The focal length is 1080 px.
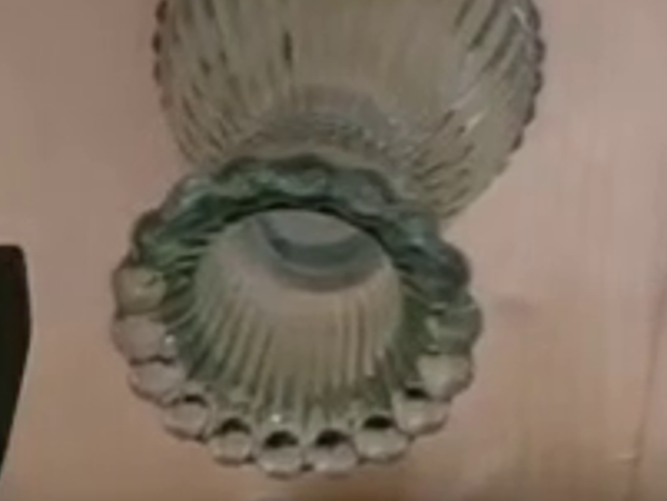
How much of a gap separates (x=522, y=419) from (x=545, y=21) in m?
0.085

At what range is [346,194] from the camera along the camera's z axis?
0.109m

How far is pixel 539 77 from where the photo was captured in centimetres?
19.0

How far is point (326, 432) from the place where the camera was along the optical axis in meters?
0.122

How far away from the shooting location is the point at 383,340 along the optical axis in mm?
123

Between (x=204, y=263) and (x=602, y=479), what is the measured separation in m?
0.142

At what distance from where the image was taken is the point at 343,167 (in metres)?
0.110

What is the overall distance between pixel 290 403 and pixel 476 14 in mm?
85

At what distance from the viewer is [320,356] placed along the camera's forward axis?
0.127 m

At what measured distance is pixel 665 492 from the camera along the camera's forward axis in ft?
0.766

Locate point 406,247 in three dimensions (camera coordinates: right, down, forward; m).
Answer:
(0.007, -0.001, 0.111)

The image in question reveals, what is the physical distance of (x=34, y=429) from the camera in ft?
0.777

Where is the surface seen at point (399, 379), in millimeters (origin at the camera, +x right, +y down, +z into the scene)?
(7, 14, 119)

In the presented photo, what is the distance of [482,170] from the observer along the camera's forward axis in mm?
190

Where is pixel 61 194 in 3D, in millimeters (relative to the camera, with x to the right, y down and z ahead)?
(-53, -11, 209)
